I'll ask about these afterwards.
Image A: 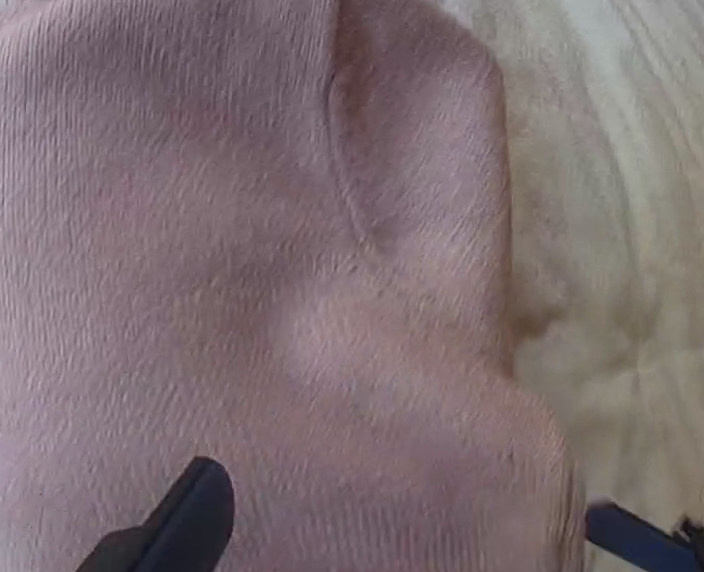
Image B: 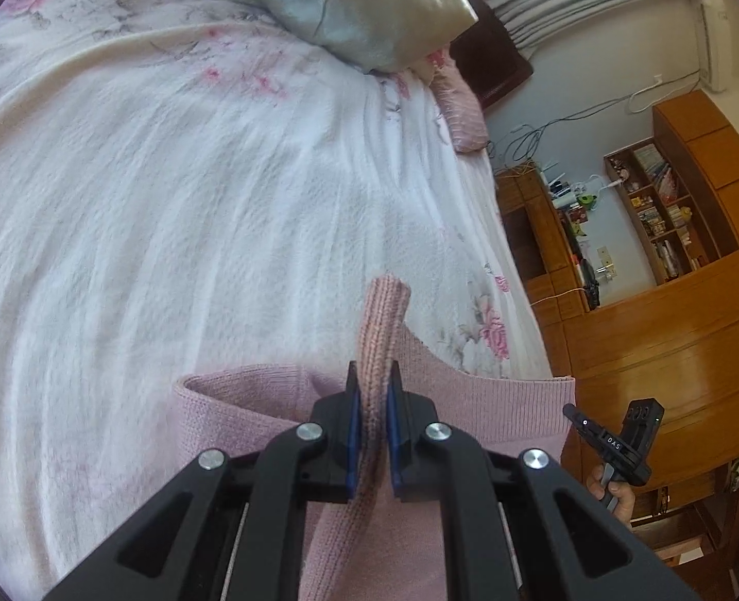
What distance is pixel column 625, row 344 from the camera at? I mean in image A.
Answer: That's 13.9 inches.
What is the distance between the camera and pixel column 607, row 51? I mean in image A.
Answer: Close to 16.3 inches.
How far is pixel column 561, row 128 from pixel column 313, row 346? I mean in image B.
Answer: approx 94.9 inches
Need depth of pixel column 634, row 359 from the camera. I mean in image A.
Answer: I'd say 14.0 inches.
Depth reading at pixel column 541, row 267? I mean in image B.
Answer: Looks like 73.4 inches.
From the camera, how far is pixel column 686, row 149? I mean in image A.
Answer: Somewhere near 17.0 inches.
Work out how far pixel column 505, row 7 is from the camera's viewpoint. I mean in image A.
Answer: It's about 14.8 inches away.
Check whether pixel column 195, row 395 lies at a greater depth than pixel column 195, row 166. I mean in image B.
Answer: No
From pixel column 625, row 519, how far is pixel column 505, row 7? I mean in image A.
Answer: The distance is about 12.3 inches.
